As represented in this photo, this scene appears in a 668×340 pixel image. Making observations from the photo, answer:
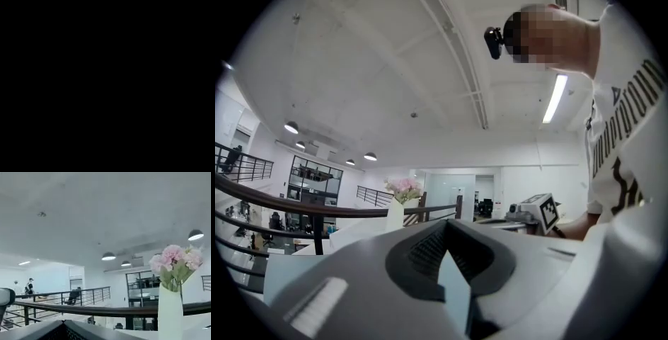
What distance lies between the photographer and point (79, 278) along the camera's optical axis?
594.8 centimetres

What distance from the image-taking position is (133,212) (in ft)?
14.300

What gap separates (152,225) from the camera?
5.335 m

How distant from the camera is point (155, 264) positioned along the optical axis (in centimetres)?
36.3

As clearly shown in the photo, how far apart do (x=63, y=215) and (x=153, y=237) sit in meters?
4.609

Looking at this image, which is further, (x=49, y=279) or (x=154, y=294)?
(x=154, y=294)

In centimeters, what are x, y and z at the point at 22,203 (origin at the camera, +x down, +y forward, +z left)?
(-152.7, 275.8, 218.7)

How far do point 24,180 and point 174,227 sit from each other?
5.979 metres

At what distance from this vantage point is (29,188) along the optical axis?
2408mm

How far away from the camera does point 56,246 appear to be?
4.155 metres

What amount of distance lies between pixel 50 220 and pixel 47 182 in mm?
1629

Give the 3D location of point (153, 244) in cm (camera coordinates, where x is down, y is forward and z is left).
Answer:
(-63.5, 687.0, -258.7)

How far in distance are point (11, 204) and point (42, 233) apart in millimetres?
1323

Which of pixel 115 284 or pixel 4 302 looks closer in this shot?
pixel 4 302

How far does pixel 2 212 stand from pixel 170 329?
3702 mm

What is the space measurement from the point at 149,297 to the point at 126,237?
12.674 feet

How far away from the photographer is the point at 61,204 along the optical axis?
330.0 centimetres

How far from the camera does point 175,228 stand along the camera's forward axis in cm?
575.9

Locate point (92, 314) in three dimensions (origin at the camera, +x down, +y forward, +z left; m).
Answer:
(0.511, 1.025, 0.098)

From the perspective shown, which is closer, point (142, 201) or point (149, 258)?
point (142, 201)

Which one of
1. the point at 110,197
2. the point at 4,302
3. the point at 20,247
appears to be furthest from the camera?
the point at 110,197

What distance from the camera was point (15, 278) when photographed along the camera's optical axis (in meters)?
5.609

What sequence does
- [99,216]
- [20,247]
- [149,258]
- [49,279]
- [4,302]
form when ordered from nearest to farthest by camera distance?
[4,302], [20,247], [99,216], [49,279], [149,258]
